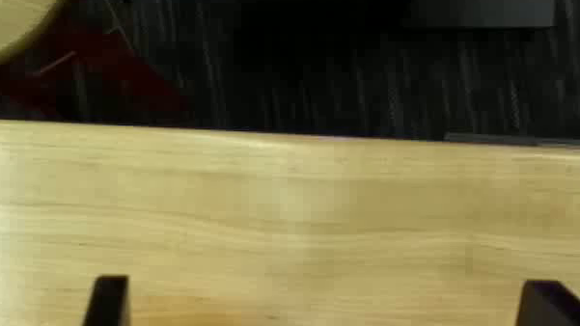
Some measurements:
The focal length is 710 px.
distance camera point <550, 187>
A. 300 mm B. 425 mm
B
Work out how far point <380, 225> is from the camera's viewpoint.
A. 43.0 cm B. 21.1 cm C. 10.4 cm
A
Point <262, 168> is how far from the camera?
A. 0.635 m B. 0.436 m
B
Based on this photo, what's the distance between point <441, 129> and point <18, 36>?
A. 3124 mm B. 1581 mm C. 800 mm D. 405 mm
C
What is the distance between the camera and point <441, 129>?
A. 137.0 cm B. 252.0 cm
A
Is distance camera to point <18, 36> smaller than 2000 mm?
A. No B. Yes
B
